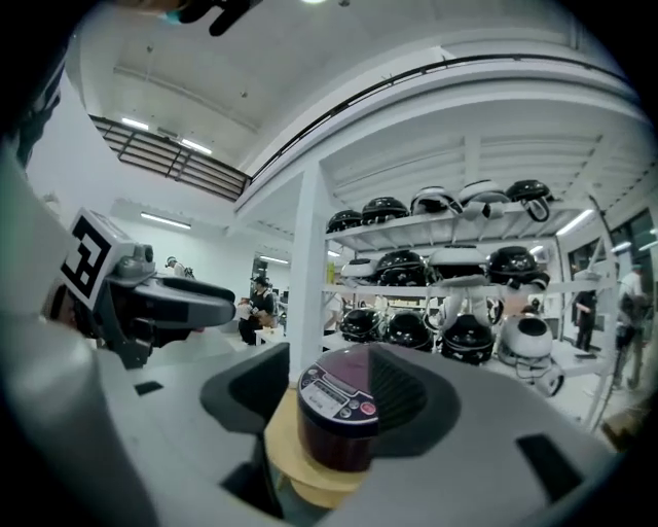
How much farther point (285,156) is than point (373,276) from the camera: 2.0ft.
From the lens, point (410,182) is about 6.0ft away.
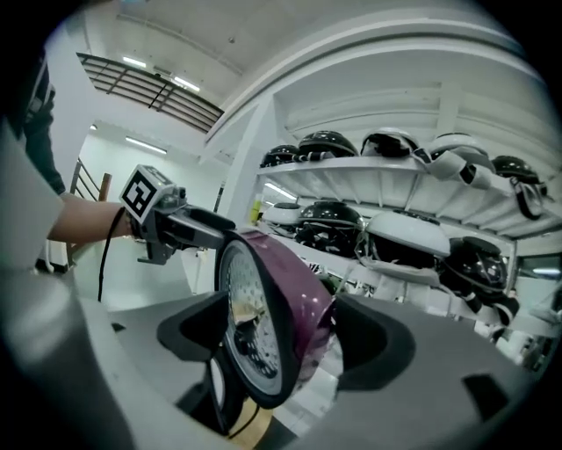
How much farther point (254,224) is than point (363,279) from the camera: 1.8ft.
From the lens, point (260,125) is about 3.0ft away.
